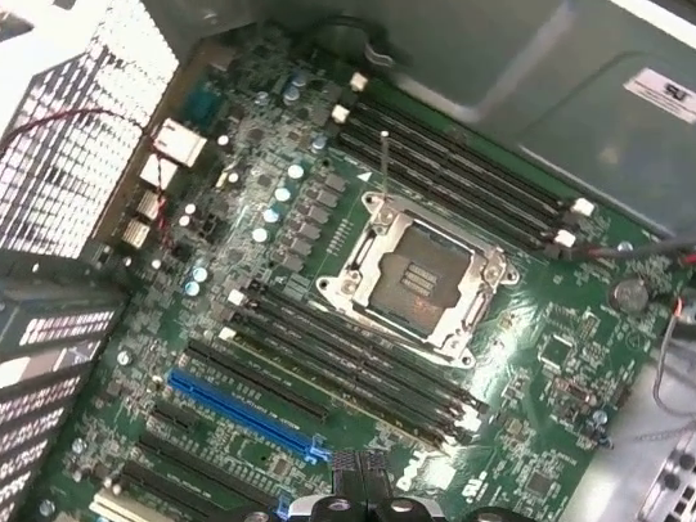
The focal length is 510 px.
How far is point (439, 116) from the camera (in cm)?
29.4
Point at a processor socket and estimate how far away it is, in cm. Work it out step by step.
Pixel: (418, 282)
Opposite edges: (355, 246), (484, 314)
Apparent size = sqrt((484 - 355)^2 + (314 - 246)^2) = 146 px
Real size ≈ 8.4 cm
Depth = focal length * real size / apparent size = 510 * 8.4 / 146 = 29.3 cm
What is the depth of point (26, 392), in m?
0.229
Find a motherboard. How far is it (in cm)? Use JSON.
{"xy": [359, 277], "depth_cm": 29.2}
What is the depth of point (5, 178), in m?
0.175
